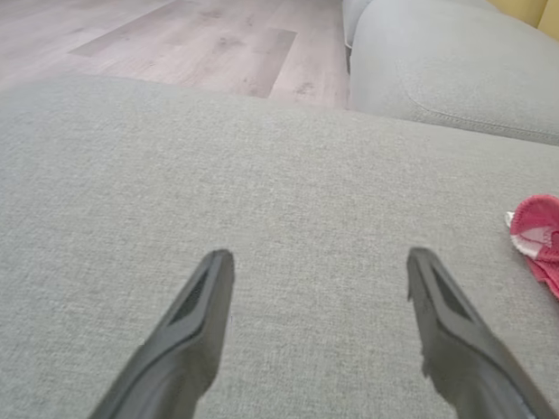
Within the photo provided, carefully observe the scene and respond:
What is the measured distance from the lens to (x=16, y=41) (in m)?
1.66

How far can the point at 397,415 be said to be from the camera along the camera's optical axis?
18.0 cm

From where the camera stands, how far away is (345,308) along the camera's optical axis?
222mm

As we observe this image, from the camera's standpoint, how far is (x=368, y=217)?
11.20 inches

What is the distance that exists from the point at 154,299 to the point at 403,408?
0.13 m

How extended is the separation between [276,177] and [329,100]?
4.271 feet

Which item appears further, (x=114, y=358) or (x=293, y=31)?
(x=293, y=31)

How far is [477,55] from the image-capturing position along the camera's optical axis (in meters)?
0.80

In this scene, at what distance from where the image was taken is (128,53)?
1701mm

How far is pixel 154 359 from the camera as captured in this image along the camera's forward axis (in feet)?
0.24

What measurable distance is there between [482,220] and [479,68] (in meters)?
0.54

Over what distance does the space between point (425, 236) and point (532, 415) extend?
8.73 inches

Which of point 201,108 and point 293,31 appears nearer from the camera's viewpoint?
point 201,108

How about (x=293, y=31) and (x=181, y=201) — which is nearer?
(x=181, y=201)

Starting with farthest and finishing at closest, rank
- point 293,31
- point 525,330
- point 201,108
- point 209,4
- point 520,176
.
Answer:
point 209,4
point 293,31
point 201,108
point 520,176
point 525,330

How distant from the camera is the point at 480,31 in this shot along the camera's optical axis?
1.00 m

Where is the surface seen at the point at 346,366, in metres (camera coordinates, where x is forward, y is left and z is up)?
(0.197, -0.031, -0.072)

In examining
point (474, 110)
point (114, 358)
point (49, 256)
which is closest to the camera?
point (114, 358)

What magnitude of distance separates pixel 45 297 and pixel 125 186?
96 millimetres

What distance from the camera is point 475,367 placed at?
0.229 ft

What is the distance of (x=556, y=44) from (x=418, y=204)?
1.04m

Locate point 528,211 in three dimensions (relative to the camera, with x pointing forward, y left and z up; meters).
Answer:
(0.248, -0.147, -0.001)

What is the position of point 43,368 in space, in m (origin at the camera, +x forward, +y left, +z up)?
(0.189, 0.099, -0.067)
